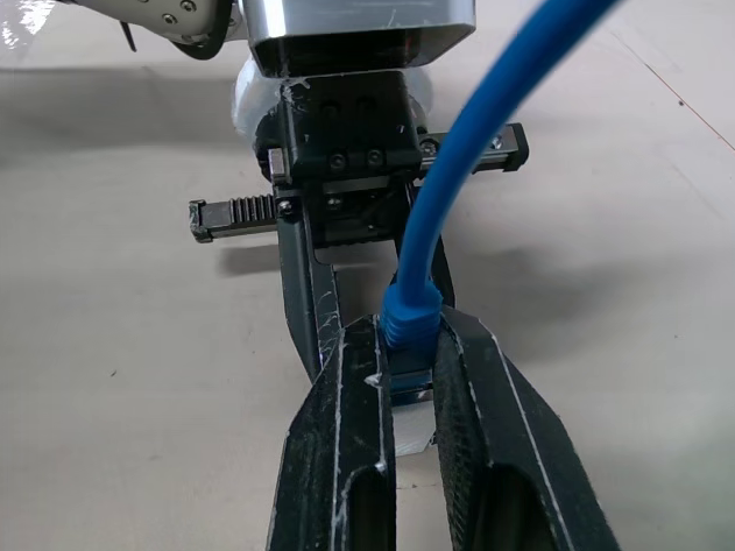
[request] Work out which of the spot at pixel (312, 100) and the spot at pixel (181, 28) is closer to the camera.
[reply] The spot at pixel (312, 100)
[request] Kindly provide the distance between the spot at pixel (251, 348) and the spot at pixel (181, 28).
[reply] 5.5 inches
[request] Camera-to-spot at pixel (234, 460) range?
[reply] 4.8 inches
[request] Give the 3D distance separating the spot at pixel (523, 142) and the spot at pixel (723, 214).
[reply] 4.2 inches
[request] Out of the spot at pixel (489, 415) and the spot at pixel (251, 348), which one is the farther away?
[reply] The spot at pixel (251, 348)
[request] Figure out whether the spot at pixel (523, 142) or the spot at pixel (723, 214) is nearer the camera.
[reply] The spot at pixel (523, 142)
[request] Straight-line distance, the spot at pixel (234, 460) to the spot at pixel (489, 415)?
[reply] 3.3 inches
